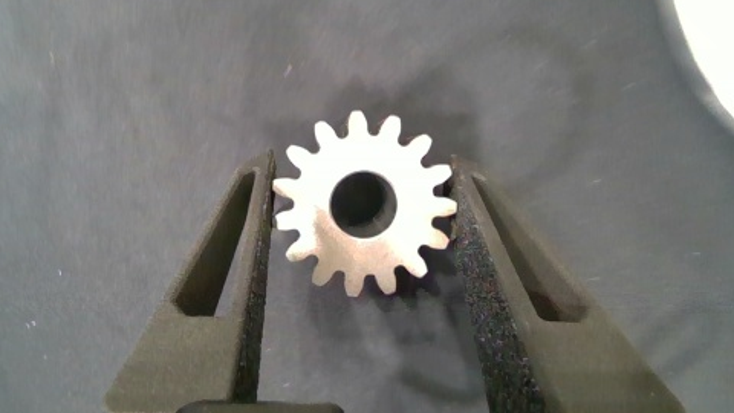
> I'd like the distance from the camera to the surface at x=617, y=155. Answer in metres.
Estimated at 0.150 m.
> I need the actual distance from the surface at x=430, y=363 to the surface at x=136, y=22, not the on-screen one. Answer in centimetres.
Straight line: 13.5 cm.
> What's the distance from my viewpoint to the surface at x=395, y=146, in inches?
Maybe 4.9 in.
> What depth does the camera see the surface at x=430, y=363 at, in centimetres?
About 15.7 cm.
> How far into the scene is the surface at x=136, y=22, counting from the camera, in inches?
Somewhere near 5.4 in.
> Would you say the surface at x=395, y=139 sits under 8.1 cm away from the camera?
No.
